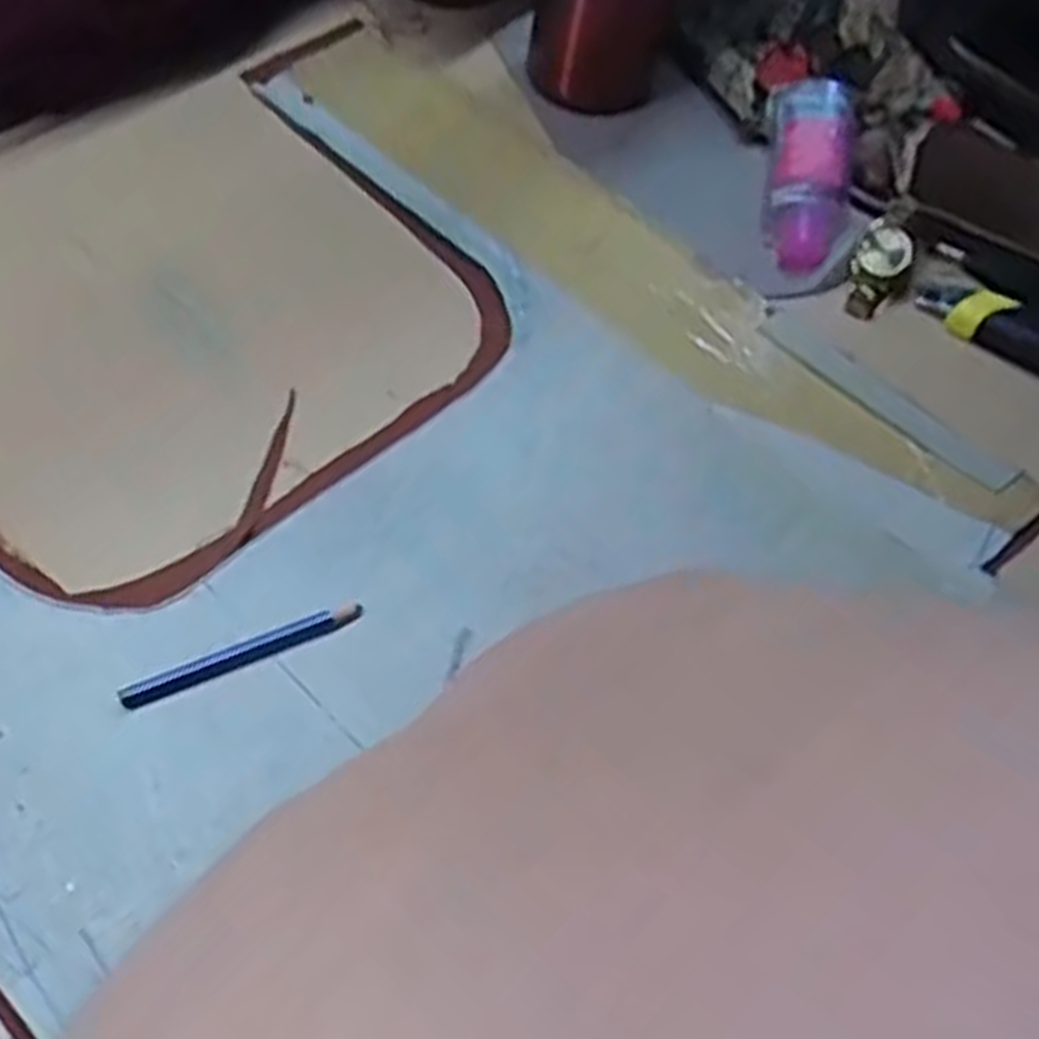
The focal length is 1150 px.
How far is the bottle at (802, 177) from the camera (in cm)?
60.0
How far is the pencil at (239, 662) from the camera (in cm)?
46.2
